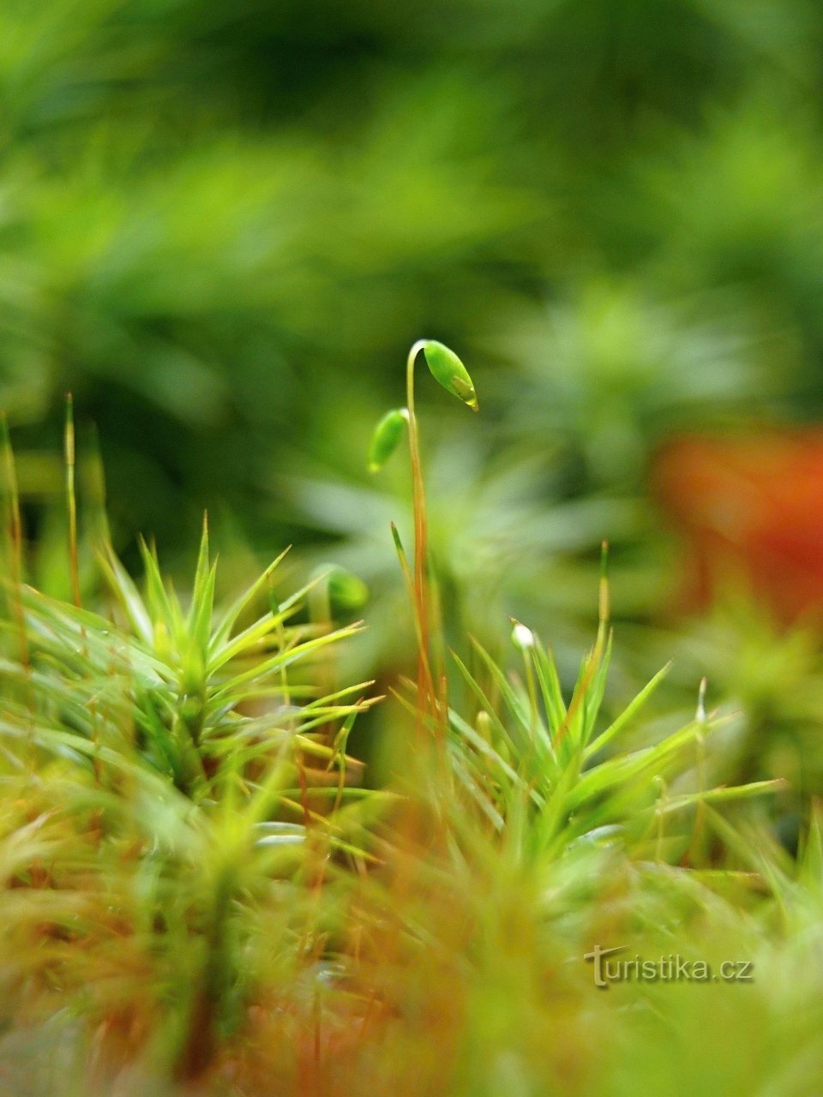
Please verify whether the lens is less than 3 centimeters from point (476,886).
No
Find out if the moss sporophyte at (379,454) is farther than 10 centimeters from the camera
No
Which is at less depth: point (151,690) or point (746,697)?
Point (151,690)
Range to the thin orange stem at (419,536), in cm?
7 centimeters
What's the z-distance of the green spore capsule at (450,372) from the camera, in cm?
7 centimeters
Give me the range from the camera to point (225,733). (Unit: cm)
7 centimeters
